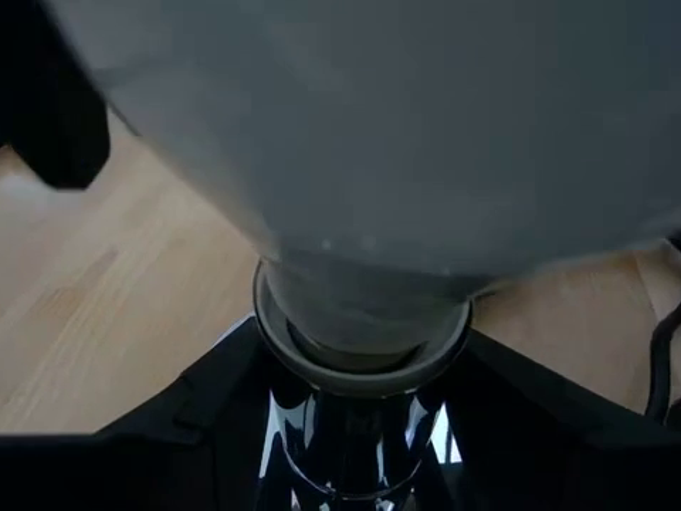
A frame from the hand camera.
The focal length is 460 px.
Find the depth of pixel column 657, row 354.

Looks like 17.1 cm.

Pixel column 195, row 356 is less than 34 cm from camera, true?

Yes

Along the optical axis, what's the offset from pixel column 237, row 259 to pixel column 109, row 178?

About 9.1 cm.

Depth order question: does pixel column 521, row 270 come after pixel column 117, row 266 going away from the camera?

No

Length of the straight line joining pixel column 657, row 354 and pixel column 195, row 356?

My estimate is 18.1 cm.

